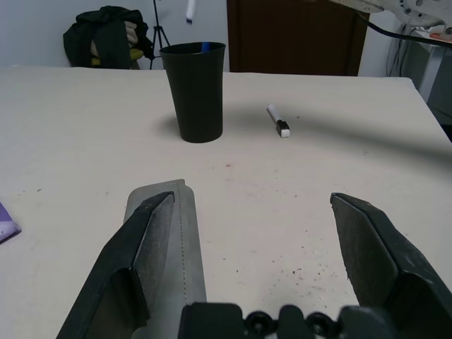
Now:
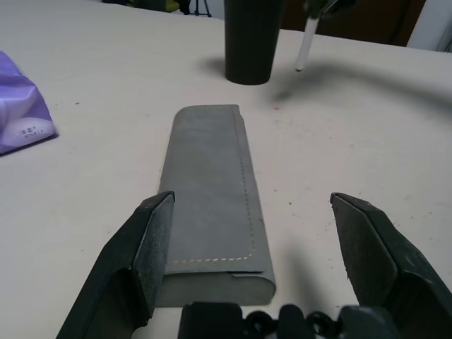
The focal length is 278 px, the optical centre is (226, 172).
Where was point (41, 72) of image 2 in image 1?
[4, 159]
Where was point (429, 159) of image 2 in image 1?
[366, 198]
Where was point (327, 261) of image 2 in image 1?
hidden
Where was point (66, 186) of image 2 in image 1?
[27, 288]
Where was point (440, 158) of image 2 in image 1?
[376, 196]
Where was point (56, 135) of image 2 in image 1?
[18, 231]
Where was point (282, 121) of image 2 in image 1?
[233, 179]
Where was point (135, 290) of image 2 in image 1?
on the gripper
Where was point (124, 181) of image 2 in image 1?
[83, 273]
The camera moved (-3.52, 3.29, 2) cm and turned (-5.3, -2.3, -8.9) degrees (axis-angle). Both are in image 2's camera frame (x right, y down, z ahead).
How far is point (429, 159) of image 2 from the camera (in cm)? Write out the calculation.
Same point in image 1: (366, 198)
Lens distortion: small
Without the rotation = (366, 198) rotated by (5.3, 2.3, 8.9) degrees = (375, 195)
Parallax in x = 375 - 429 = -54 px
Pixels from centre = 375 - 226 = 149 px
Depth = (focal length * move right - pixels from centre * move ahead) / parallax = (278 * (-3.52) - 149 * 2) / (-54) = (-978.56 - 298) / (-54) = -1276.56 / (-54) = 23.6 cm
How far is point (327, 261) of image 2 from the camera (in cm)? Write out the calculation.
Same point in image 1: hidden, so can't triangulate
Estimated depth: about 14.8 cm
